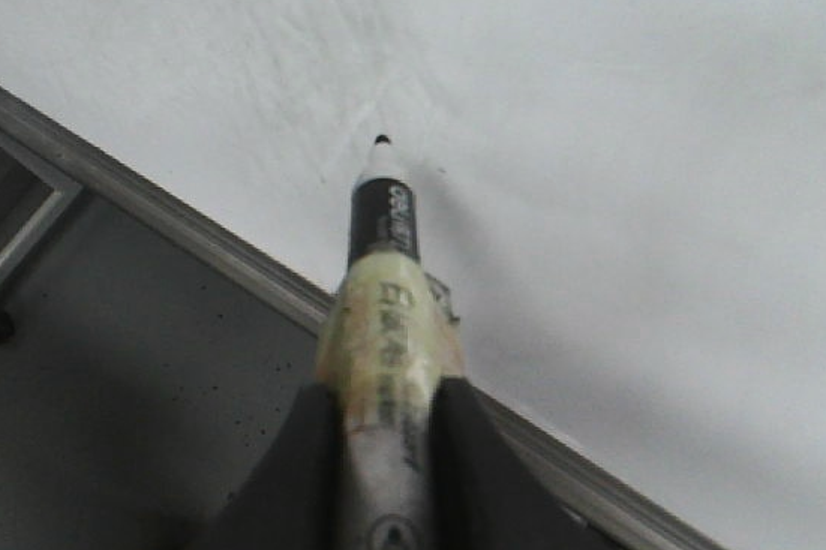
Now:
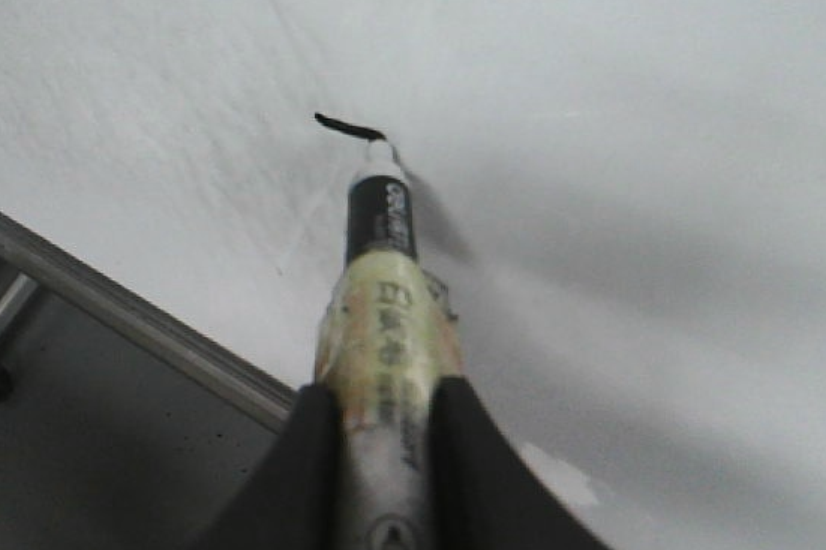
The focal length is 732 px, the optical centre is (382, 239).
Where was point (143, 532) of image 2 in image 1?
[136, 476]
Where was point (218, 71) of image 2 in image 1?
out of view
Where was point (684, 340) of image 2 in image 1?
[678, 237]
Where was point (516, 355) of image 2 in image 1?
[531, 254]
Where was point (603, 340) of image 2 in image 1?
[609, 239]
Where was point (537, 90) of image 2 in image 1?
[570, 14]
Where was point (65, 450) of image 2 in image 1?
[63, 394]
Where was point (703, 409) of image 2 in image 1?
[690, 299]
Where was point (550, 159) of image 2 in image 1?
[577, 76]
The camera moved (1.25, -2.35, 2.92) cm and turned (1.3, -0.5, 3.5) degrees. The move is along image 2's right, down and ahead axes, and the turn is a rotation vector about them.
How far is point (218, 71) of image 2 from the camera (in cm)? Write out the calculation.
Match in image 1: out of view, so can't triangulate
Estimated depth ≈ 20.7 cm
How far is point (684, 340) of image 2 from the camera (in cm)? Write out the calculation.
Match in image 1: (678, 237)
Lens distortion: small
Corrected for the turn = (678, 237) rotated by (-1.3, 0.5, -3.5) degrees = (685, 235)
Disparity in y = 235 − 340 = -105 px
Pixels from centre = 235 − 239 = -4 px
Depth = (focal length × move down − pixels from centre × move ahead) / disparity = (732 × (-2.35) − (-4) × 2.92) / (-105) = (-1720.2 − (-11.68)) / (-105) = -1708.52 / (-105) = 16.3 cm
